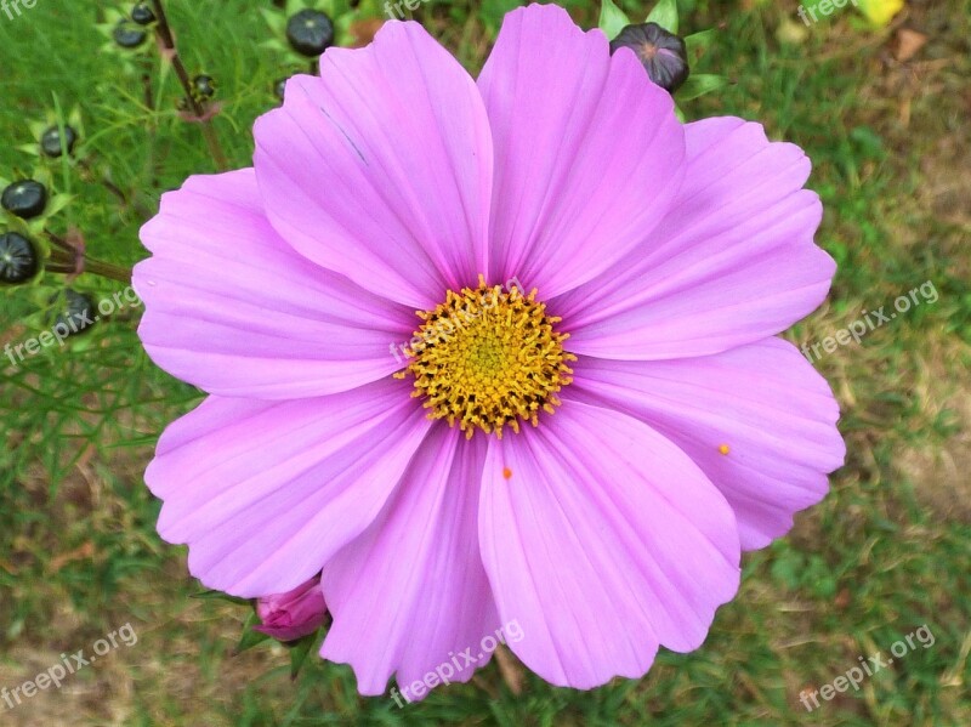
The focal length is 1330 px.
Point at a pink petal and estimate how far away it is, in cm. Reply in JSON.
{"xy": [603, 545], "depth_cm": 14.1}
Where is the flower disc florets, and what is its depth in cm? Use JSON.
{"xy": [489, 359], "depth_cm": 14.7}
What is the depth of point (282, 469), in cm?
13.7
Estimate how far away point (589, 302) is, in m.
0.15
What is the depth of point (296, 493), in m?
0.14
